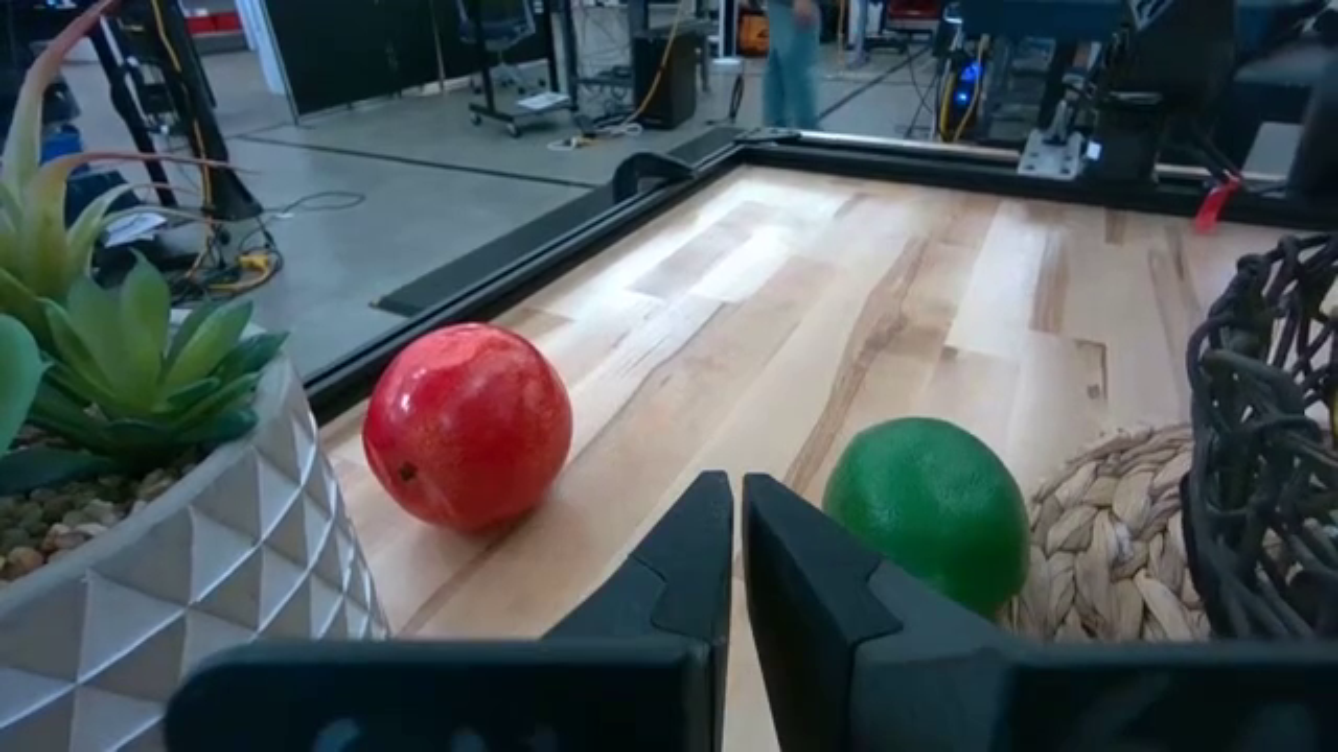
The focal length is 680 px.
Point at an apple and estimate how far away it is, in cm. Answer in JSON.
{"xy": [467, 423], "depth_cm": 24.8}
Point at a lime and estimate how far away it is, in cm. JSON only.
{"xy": [927, 514], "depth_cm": 20.8}
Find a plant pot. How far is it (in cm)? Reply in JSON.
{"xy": [157, 552], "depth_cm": 13.7}
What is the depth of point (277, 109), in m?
5.077
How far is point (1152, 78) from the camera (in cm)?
56.4
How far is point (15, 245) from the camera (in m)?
0.157
